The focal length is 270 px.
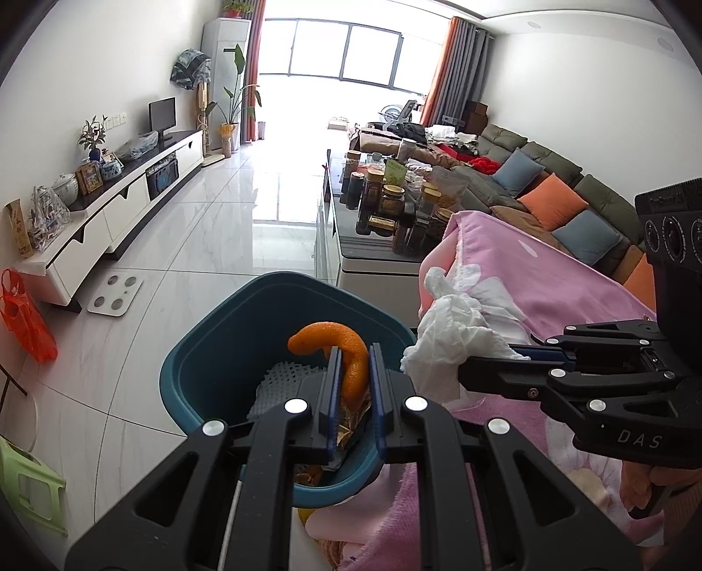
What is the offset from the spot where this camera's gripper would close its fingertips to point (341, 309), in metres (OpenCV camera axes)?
(-0.013, -0.009, 0.137)

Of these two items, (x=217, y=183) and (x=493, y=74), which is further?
(x=493, y=74)

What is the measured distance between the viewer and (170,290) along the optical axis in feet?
3.243

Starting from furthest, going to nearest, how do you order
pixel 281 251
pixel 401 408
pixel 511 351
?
1. pixel 281 251
2. pixel 511 351
3. pixel 401 408

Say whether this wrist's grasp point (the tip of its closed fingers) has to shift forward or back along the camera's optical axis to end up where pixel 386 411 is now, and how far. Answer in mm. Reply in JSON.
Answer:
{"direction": "back", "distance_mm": 59}

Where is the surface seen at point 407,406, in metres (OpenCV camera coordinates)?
(0.015, 0.036, 0.073)

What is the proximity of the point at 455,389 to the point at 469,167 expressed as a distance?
7.746 feet

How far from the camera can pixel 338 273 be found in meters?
0.800

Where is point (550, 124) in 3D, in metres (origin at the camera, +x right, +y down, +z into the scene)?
(1.777, -1.446, 1.646)

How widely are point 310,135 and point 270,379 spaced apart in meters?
3.913

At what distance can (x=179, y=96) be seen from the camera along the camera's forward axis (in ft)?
5.395

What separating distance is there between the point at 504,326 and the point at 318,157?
2912 mm

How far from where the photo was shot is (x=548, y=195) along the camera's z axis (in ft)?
4.600

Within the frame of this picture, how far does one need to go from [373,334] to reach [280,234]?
132.6cm

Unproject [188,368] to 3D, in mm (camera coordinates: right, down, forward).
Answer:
(-132, 67, 177)

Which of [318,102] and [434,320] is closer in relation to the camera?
[434,320]

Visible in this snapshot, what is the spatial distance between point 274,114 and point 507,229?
14.433 feet

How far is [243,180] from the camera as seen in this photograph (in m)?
1.969

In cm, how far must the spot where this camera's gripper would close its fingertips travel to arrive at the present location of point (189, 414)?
12.0

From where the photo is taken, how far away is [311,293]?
27.3 centimetres

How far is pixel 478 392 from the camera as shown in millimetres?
104

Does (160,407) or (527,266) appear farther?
(160,407)

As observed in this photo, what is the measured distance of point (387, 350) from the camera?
25.0cm

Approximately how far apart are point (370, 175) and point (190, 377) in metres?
0.912

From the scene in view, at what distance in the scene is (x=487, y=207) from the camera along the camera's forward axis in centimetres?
153.7

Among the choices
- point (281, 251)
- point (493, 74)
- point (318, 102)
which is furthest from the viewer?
point (318, 102)

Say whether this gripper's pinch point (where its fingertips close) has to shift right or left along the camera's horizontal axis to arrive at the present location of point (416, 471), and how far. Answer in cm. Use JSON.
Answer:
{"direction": "right", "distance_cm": 3.1}
